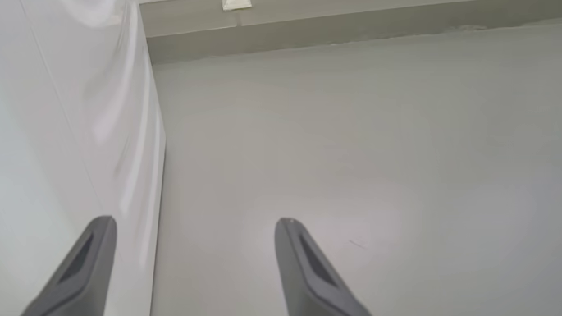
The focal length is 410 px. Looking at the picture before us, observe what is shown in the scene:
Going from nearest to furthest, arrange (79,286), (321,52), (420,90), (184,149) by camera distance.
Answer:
(79,286), (184,149), (420,90), (321,52)

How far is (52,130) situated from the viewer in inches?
9.51

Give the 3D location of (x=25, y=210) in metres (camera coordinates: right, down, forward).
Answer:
(-0.174, 0.035, 0.246)

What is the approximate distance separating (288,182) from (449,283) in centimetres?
26.8

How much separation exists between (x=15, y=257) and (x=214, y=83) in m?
0.732

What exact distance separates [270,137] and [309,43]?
39.1 centimetres

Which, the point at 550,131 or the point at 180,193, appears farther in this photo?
the point at 550,131

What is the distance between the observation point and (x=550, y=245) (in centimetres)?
59.5

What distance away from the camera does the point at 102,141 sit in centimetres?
34.8

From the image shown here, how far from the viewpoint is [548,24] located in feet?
3.658

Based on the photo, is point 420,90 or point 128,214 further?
point 420,90

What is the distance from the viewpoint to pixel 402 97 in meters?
0.883

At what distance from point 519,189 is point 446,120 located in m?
0.190

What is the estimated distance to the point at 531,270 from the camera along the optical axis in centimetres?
56.1

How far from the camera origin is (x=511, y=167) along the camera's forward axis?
2.350 feet

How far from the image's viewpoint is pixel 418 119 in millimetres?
823

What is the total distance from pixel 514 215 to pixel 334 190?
0.787ft

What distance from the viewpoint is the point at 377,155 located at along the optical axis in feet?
2.437

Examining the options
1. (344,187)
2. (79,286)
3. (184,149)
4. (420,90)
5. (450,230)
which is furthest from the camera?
(420,90)

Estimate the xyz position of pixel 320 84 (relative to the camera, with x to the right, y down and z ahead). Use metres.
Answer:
(0.079, -0.156, 0.932)

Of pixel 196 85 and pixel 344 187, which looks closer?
pixel 344 187

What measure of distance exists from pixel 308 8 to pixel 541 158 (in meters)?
0.620

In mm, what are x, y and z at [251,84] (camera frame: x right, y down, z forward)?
(-70, -166, 945)
